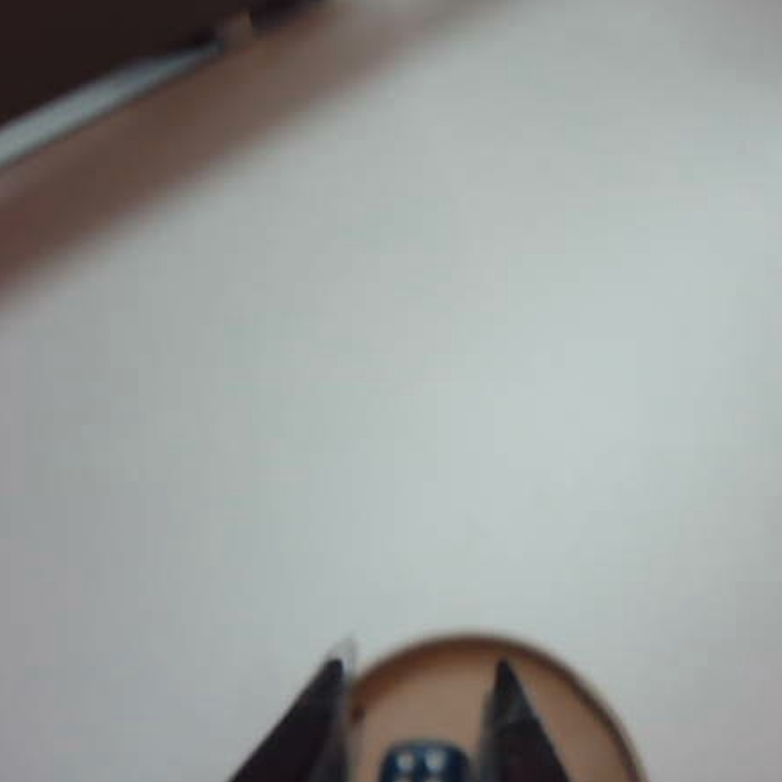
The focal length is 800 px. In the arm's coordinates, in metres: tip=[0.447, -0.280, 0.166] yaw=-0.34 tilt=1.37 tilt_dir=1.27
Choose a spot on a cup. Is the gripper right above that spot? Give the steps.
Cup: pixel (578, 702)
Going straight down, the gripper lands at: (450, 765)
Gap right in the picture ≈ 0.016 m
Gap up in the picture ≈ 0.011 m
Picture right, in the arm's axes = (cos(yaw), sin(yaw)) = (cos(-0.34), sin(-0.34)) = (0.943, -0.333)
Picture up, in the arm's axes = (-sin(yaw), cos(yaw)) = (0.333, 0.943)
Move = gap right · picture right + gap up · picture up = 0.016 · (0.943, -0.333) + 0.011 · (0.333, 0.943) = (0.019, 0.005) m
Goal = tip + move = (0.447, -0.280) + (0.019, 0.005) = (0.466, -0.275) m
Distance to move = √(0.019² + 0.005²) = 0.01965 m
Lined up (within 0.02 m)? 0.01965 < 0.02, so yes
